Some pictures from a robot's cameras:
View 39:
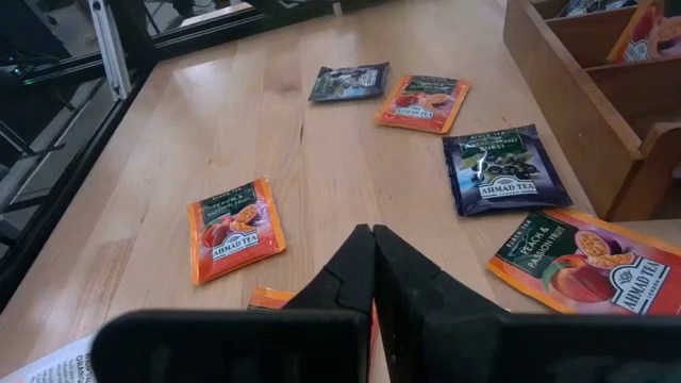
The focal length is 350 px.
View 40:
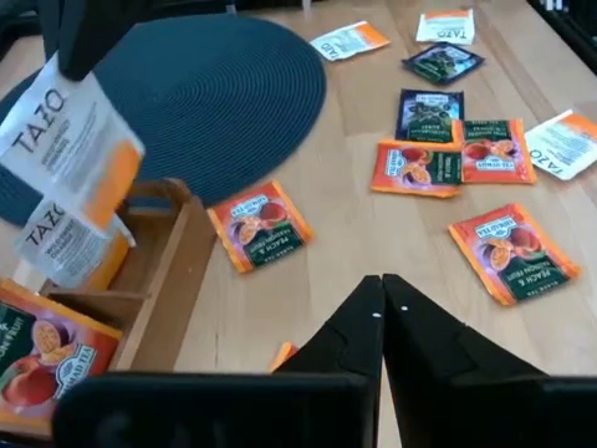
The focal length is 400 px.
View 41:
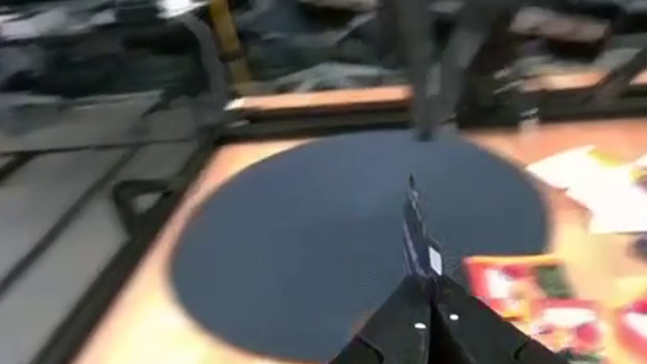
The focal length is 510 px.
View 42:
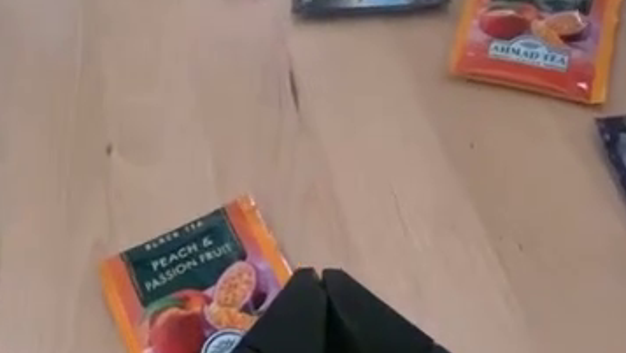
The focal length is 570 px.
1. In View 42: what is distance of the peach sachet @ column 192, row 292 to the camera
8.0 inches
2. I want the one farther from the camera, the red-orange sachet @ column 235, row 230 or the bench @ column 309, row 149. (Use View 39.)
the bench
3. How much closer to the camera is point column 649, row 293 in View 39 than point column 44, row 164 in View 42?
3.7 inches
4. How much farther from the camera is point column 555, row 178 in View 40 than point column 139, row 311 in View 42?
4.9 inches
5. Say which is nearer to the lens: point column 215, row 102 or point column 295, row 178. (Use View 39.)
point column 295, row 178
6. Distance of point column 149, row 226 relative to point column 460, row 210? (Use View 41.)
12.6 inches
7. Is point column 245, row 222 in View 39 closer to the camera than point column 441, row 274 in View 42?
nope
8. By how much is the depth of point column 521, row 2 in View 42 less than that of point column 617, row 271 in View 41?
4.6 inches
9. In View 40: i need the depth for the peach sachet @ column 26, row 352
9.2 inches
